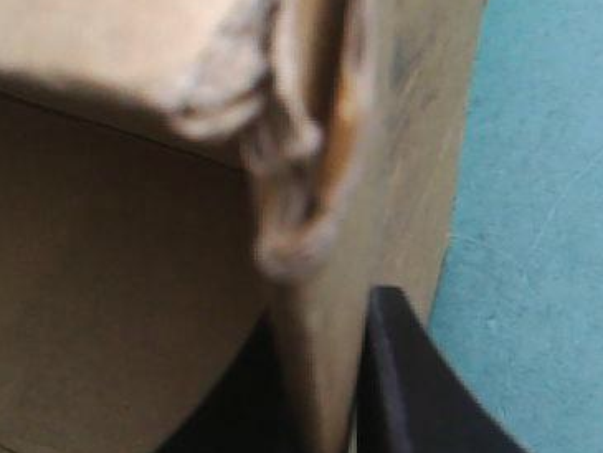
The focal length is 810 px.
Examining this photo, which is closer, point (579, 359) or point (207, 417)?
point (207, 417)

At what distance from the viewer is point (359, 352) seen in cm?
10.0

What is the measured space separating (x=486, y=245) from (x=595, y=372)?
46mm

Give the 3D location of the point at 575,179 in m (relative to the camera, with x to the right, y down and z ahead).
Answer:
(0.086, -0.015, 0.254)

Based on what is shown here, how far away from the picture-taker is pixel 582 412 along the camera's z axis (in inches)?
8.95

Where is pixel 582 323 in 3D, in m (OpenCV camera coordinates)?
(0.080, 0.027, 0.237)

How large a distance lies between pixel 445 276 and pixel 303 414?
0.167 metres

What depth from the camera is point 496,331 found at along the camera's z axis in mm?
238

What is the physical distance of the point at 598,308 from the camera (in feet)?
0.780

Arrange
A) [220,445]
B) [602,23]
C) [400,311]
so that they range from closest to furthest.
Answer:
[220,445], [400,311], [602,23]

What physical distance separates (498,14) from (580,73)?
3.6cm

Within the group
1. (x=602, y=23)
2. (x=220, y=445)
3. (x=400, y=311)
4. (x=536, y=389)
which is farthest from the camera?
(x=602, y=23)

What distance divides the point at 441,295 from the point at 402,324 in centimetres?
14.0

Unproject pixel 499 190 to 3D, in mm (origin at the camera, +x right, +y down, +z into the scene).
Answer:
(62, -11, 255)

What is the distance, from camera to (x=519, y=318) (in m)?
0.239

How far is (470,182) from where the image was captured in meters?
0.256

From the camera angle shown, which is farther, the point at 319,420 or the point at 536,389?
the point at 536,389

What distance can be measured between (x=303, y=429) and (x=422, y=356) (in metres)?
0.021

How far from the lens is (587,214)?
249 millimetres

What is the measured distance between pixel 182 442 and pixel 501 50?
22.4 centimetres

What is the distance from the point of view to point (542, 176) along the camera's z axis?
0.255 metres

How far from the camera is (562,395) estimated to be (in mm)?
229

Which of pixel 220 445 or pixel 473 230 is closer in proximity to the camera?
pixel 220 445
